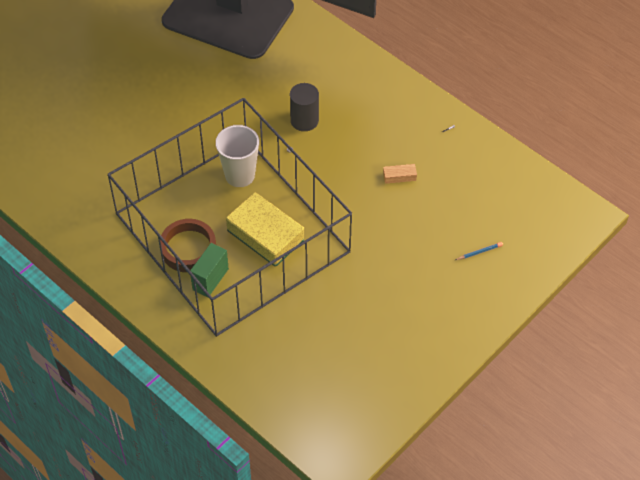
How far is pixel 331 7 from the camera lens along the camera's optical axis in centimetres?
350.2

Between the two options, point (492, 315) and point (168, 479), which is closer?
point (168, 479)

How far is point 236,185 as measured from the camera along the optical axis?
2.31 m

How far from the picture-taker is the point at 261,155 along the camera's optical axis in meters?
2.35

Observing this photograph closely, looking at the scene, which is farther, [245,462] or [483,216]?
[483,216]

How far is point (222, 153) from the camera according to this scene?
7.330 ft

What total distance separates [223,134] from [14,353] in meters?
0.55

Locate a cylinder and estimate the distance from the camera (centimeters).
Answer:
(304, 107), 232.7 centimeters

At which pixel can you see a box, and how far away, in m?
(210, 268), 2.145 m

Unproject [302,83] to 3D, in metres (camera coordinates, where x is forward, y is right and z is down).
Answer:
(2.350, -0.031, -0.279)

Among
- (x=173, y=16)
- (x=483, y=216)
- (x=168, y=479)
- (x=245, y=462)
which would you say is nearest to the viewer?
(x=245, y=462)

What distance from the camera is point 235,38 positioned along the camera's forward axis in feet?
8.19

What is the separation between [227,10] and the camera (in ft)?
8.33

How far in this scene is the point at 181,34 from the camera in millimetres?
2514

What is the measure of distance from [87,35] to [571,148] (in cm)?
129.4

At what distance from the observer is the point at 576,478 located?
2742 millimetres

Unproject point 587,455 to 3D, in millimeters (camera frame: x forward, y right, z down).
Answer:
(2771, 563, 454)

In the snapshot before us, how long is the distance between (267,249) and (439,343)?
325mm

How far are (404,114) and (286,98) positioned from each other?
220mm
